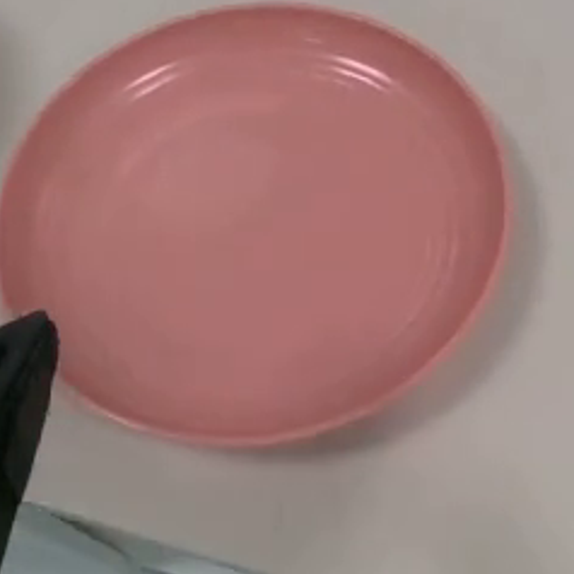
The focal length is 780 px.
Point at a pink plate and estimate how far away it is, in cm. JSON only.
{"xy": [254, 213], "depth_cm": 28.6}
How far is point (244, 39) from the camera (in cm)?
29.5
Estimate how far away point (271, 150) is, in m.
0.29
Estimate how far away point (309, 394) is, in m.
0.26
